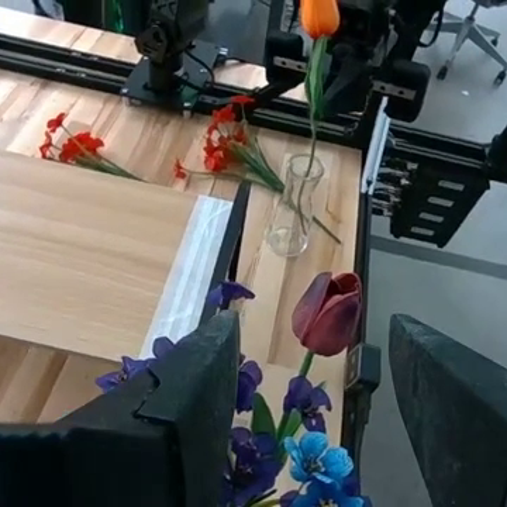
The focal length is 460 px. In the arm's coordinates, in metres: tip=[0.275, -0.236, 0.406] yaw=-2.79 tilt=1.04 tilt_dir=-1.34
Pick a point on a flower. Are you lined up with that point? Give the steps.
Flower: pixel (327, 310)
Spot straight below the gripper: (240, 488)
Gap right in the picture ≈ 0.034 m
Gap up in the picture ≈ 0.073 m
Picture right, in the arm's axes = (cos(yaw), sin(yaw)) = (cos(-2.79), sin(-2.79)) = (-0.939, -0.344)
Picture up, in the arm's axes = (-sin(yaw), cos(yaw)) = (0.344, -0.939)
Move = gap right × picture right + gap up × picture up = 0.034 × (-0.939, -0.344) + 0.073 × (0.344, -0.939) = (-0.007, -0.080) m
Goal = tip + move = (0.275, -0.236) + (-0.007, -0.080) = (0.268, -0.316) m
Distance to move = √((-0.007)² + (-0.080)²) = 0.080 m
Lined up (within 0.02 m)? 0.080 ≥ 0.02, so no
